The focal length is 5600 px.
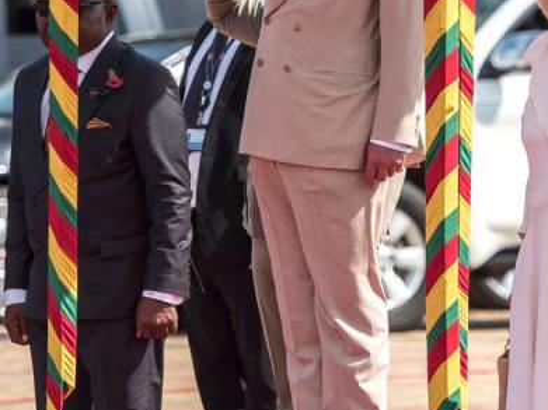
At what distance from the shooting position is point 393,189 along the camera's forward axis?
1605cm

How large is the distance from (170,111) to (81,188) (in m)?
0.37

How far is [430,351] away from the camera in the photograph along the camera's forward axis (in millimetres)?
15704

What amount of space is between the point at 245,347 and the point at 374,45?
11.0ft

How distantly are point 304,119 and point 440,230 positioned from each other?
0.49 m

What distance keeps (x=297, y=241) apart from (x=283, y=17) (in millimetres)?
650

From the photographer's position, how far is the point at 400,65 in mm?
15539

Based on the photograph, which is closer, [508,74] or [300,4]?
[300,4]

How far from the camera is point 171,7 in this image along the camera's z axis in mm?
35497

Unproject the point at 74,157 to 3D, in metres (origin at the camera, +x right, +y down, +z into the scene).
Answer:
(-0.60, -0.14, 16.97)

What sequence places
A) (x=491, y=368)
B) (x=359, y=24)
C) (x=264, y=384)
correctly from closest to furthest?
(x=359, y=24)
(x=264, y=384)
(x=491, y=368)

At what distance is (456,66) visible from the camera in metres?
15.7

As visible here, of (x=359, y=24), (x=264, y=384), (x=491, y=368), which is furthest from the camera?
(x=491, y=368)

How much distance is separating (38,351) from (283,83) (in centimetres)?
216

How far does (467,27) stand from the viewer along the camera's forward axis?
16.2 meters

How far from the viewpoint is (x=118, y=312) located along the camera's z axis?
17.5 meters

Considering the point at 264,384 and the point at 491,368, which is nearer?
the point at 264,384

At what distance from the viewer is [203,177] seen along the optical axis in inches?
751

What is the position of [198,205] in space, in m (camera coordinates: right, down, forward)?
(-0.26, 0.00, 19.11)

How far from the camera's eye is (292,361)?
1611cm

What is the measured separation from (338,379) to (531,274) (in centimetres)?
103

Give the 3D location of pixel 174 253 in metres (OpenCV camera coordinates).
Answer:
(-0.31, 0.15, 17.39)

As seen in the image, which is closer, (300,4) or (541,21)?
(300,4)
